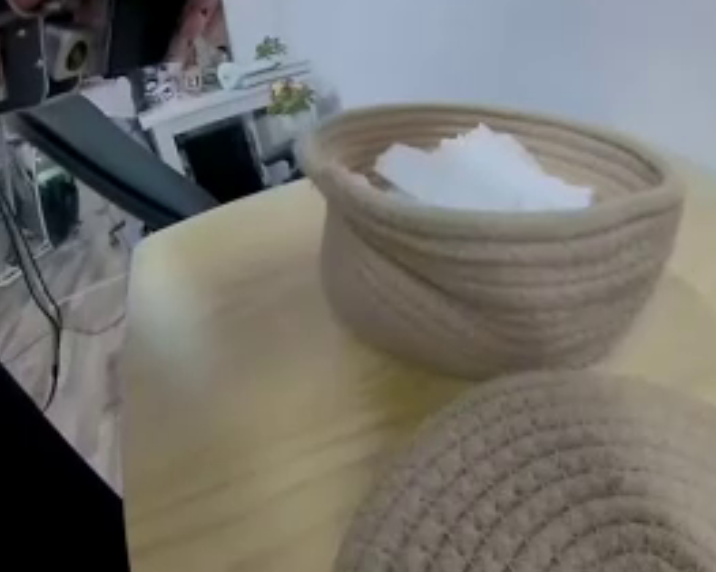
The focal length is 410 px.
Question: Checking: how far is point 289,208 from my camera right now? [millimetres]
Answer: I'd say 397 mm.

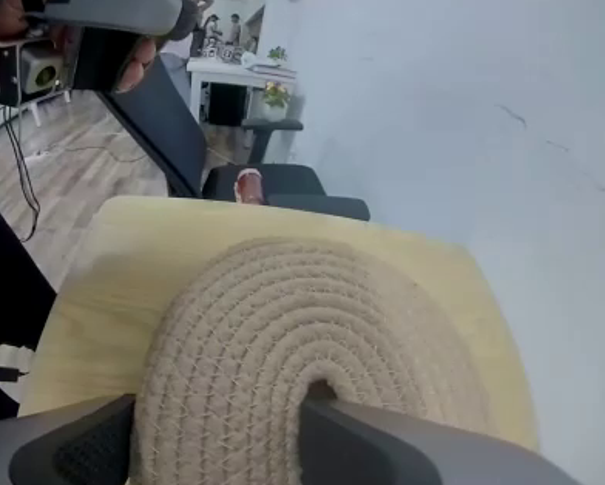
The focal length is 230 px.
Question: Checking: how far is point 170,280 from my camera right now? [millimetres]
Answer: I'd say 184 mm.

